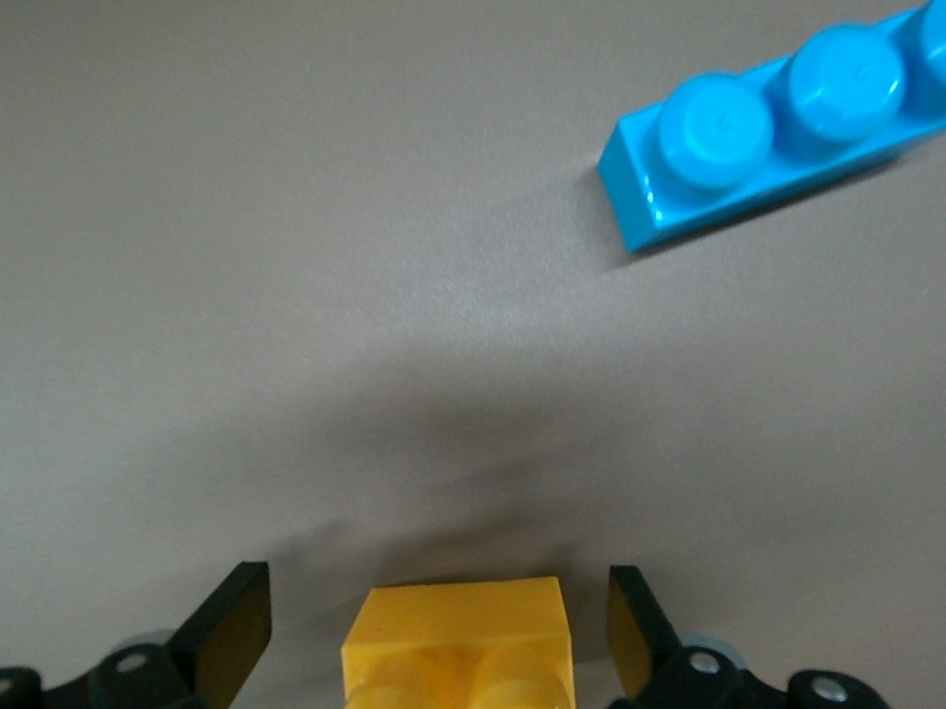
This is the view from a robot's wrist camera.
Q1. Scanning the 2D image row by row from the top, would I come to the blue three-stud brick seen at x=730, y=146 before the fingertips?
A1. Yes.

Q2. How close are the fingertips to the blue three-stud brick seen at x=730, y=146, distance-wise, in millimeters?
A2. 135 mm.

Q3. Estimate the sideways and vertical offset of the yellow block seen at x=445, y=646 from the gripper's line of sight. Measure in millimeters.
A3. Right: 2 mm and down: 15 mm.

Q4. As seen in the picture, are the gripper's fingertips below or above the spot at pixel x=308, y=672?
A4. Above.

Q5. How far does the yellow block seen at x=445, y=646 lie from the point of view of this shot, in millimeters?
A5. 155 mm.

